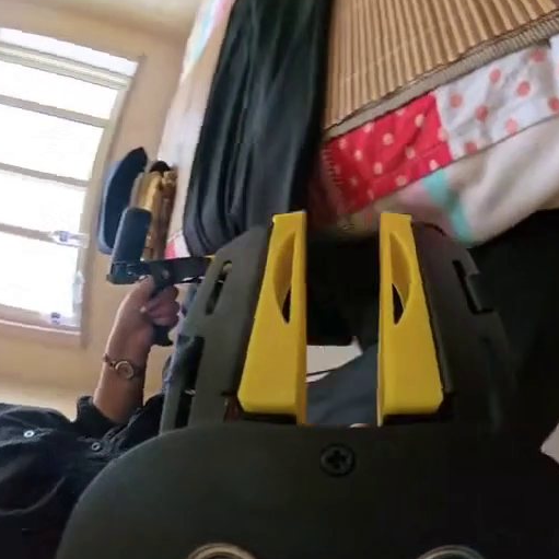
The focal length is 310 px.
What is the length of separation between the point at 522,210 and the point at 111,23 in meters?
2.694

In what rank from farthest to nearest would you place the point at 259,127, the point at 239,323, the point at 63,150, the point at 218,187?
the point at 63,150 → the point at 218,187 → the point at 259,127 → the point at 239,323

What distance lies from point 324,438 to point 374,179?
8.00 inches

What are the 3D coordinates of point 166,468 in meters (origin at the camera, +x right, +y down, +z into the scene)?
(-0.022, 0.036, 0.052)

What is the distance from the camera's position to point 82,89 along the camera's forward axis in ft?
5.833

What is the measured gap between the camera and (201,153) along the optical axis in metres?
0.571

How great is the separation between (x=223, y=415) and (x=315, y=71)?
0.294 m

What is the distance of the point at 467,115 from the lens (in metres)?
0.139

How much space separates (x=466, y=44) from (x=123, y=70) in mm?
2501

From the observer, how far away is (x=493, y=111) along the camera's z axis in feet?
0.408

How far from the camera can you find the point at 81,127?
1.792m

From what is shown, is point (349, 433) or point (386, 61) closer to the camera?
point (349, 433)

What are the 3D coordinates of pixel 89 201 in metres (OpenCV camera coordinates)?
(-1.270, -0.447, 1.801)

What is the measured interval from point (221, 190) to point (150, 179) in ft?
2.128

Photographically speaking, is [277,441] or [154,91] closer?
[277,441]

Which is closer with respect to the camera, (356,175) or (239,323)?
(239,323)

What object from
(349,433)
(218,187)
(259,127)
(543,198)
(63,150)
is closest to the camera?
(349,433)

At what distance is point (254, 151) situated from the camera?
366 mm

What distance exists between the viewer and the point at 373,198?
0.223 m

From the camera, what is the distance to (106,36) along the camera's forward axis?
1.590 meters

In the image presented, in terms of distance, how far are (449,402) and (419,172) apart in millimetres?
168

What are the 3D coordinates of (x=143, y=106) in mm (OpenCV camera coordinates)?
(-974, -1110, 1789)

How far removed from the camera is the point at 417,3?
0.153 metres
